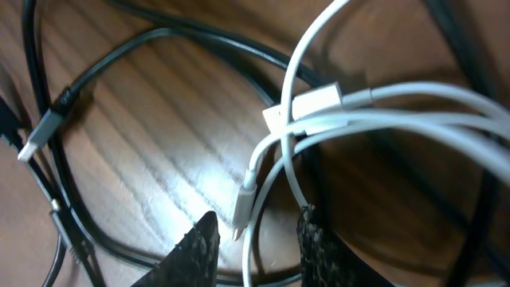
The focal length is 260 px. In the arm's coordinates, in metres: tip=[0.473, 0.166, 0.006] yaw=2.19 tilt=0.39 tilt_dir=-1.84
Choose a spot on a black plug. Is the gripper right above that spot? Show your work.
Black plug: pixel (44, 127)
Going straight down, the gripper lands at: (261, 220)
Offset right in the image ≈ -0.114 m
Offset up in the image ≈ 0.037 m
Image right, in the arm's axes = (cos(yaw), sin(yaw)) = (cos(2.19), sin(2.19)) = (-0.580, 0.814)
Image up, in the arm's axes = (-sin(yaw), cos(yaw)) = (-0.814, -0.580)
Move = offset right * image right + offset up * image up = -0.114 * (-0.580, 0.814) + 0.037 * (-0.814, -0.580) = (0.036, -0.114) m
New position = tip + move = (0.473, 0.166) + (0.036, -0.114) = (0.509, 0.052) m
Length of the move = sqrt(0.036^2 + (-0.114)^2) = 0.120 m
Lined up (within 0.02 m)? 0.120 >= 0.02, so no
